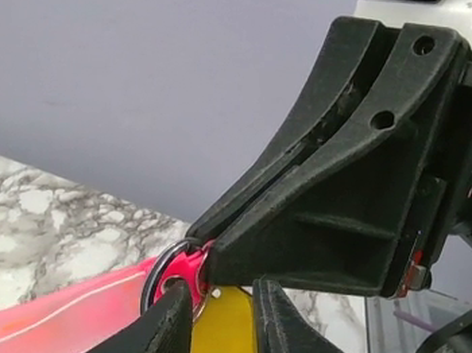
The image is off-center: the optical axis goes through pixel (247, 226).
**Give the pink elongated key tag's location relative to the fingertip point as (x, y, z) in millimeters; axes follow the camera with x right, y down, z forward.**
[-59, 15, -5]

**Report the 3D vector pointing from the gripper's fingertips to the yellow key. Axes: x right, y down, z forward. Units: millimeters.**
[-1, 16, 19]

